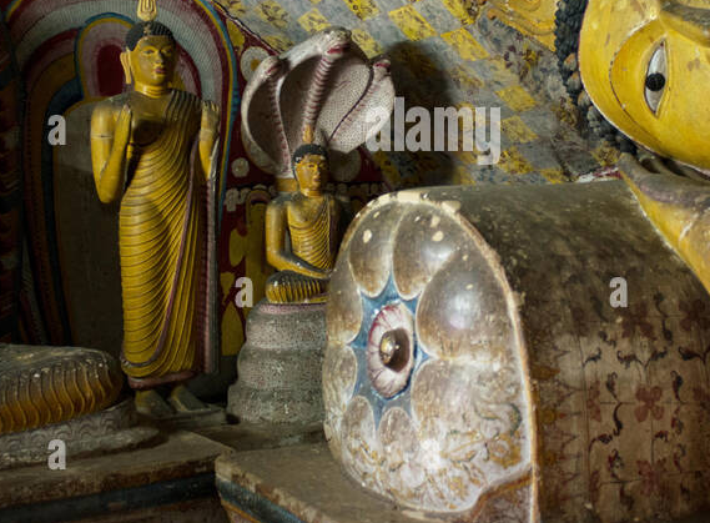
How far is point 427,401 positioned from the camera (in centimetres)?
260

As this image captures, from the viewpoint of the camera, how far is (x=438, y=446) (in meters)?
2.58

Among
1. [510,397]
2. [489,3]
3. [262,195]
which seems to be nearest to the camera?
[510,397]

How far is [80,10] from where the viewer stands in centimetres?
526

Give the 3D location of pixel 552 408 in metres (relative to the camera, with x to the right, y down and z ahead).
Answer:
(0.38, 0.28, 2.43)

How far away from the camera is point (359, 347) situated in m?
2.84

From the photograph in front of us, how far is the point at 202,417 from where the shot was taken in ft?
15.5

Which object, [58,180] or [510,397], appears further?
[58,180]

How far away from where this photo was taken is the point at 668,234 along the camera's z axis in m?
2.57

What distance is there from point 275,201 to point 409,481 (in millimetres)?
2479

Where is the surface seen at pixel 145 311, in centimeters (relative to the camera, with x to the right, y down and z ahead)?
(-80, 19, 492)

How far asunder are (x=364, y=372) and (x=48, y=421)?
1484mm

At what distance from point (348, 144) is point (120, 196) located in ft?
3.24

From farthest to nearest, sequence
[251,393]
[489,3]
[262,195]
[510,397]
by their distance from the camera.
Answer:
[262,195] → [251,393] → [489,3] → [510,397]

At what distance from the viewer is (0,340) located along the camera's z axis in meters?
5.04

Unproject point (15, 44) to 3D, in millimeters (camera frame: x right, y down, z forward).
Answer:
(-1368, -880, 5119)

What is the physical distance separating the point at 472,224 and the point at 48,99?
3.10m

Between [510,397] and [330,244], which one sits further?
[330,244]

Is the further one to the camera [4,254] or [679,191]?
[4,254]

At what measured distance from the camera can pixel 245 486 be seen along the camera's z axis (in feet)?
11.0

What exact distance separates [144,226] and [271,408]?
2.94 ft

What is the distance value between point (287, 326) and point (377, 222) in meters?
1.80

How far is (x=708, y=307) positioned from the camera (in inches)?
102
